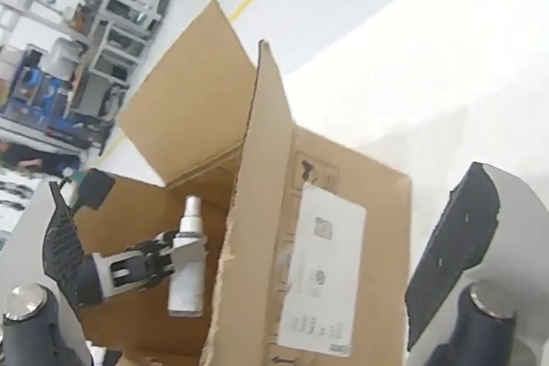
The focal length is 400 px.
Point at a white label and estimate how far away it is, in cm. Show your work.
Position in the image: (327, 253)
Edges: (312, 351), (339, 196)
Size in pixels = √((339 − 312)² + (351 − 196)²) = 157 px
Physical size ≈ 12.0 cm
Distance = focal length × physical size / size in pixels = 400 × 12.0 / 157 = 30.6 cm
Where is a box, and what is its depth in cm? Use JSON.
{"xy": [211, 124], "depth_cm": 43.6}
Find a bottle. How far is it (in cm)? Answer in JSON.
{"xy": [189, 280], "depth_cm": 45.1}
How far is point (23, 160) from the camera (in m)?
5.73
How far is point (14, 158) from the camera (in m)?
5.73
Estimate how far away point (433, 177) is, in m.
0.39
